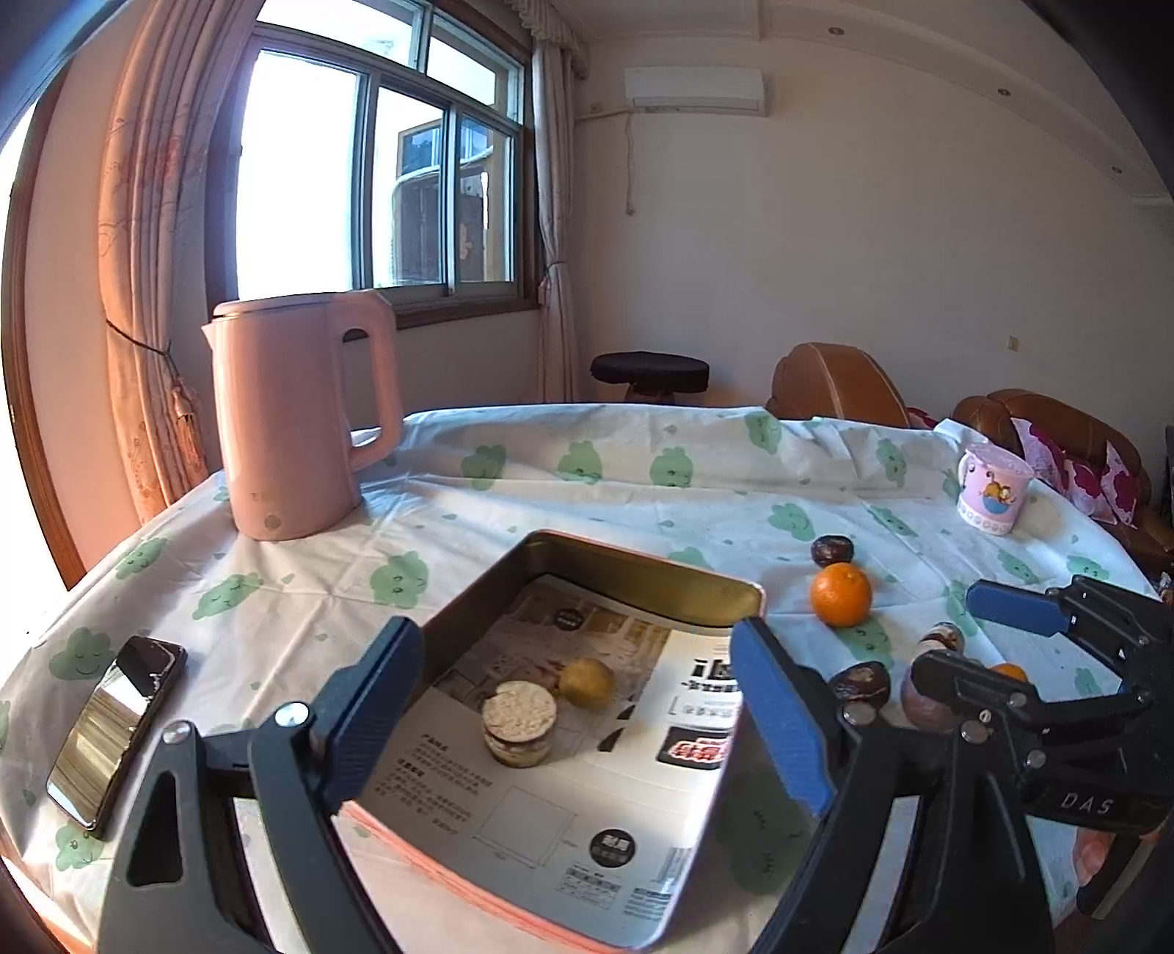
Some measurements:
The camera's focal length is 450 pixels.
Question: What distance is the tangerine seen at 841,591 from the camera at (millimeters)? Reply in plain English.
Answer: Measured from the camera, the tangerine seen at 841,591 is 250 mm away.

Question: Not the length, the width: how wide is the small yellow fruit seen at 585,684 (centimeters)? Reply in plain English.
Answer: To grasp the small yellow fruit seen at 585,684, the gripper must open about 2.8 cm.

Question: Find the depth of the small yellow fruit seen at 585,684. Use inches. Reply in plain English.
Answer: The range from the camera to the small yellow fruit seen at 585,684 is 8.3 in.

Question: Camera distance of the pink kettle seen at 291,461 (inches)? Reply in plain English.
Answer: The distance between the lens and the pink kettle seen at 291,461 is 13.1 in.

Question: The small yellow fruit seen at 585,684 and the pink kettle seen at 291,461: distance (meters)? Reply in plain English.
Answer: The distance from the small yellow fruit seen at 585,684 to the pink kettle seen at 291,461 is 0.306 m.

